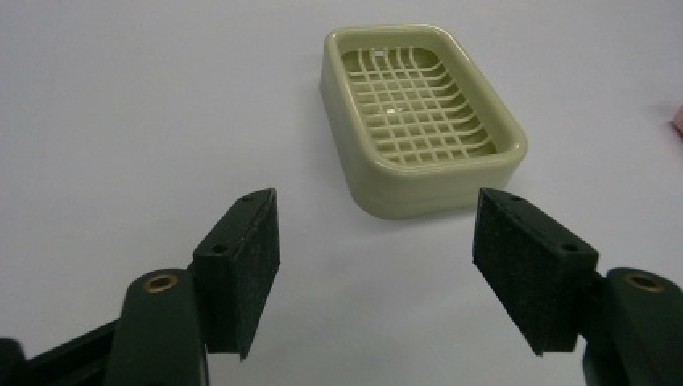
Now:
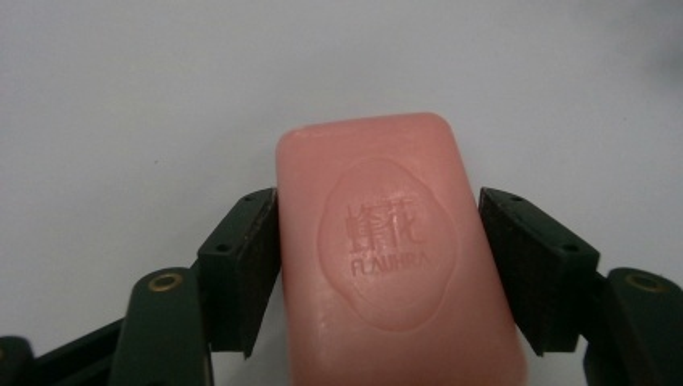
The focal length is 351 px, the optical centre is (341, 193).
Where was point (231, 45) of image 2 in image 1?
[614, 54]
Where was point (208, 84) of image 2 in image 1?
[608, 66]
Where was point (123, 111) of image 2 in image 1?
[566, 63]
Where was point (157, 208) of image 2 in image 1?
[602, 104]
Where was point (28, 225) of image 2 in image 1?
[538, 91]
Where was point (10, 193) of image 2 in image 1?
[524, 77]
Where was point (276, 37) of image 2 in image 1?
[639, 58]
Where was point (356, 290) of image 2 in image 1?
out of view
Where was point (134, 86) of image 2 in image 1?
[567, 55]
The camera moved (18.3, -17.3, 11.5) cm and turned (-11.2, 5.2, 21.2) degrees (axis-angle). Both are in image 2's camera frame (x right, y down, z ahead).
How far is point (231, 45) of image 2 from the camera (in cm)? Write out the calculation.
In image 1: (614, 54)
Lens distortion: small
Corrected for the turn = (614, 54) rotated by (11.2, -5.2, -21.2) degrees = (513, -115)
Parallax in x = 513 - 231 = 282 px
Pixels from centre = 513 - 341 = 172 px
Depth = (focal length * move right - pixels from centre * move ahead) / parallax = (351 * 18.3 - 172 * 11.5) / 282 = (6423.3 - 1978) / 282 = 4445.3 / 282 = 15.8 cm
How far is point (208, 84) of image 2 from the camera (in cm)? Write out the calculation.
In image 1: (608, 66)
Lens distortion: small
Corrected for the turn = (608, 66) rotated by (11.2, -5.2, -21.2) degrees = (511, -99)
Parallax in x = 511 - 208 = 303 px
Pixels from centre = 511 - 341 = 170 px
Depth = (focal length * move right - pixels from centre * move ahead) / parallax = (351 * 18.3 - 170 * 11.5) / 303 = (6423.3 - 1955) / 303 = 4468.3 / 303 = 14.7 cm
